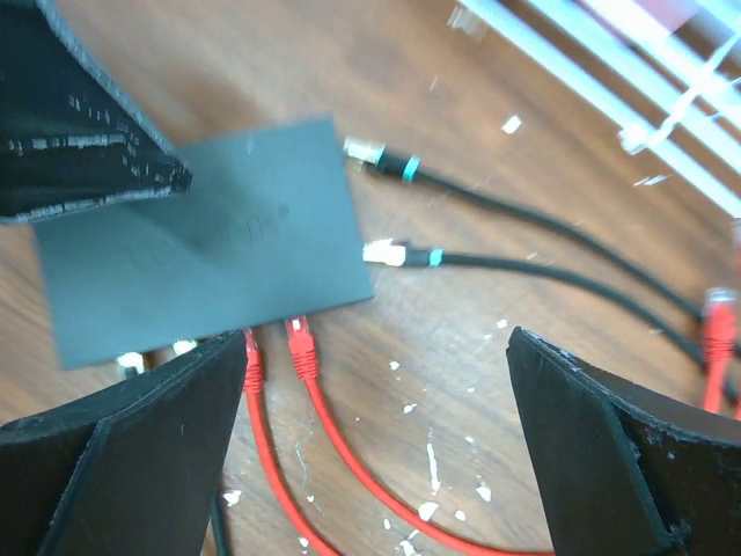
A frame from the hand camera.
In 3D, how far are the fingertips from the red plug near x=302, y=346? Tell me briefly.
0.102 m, roughly.

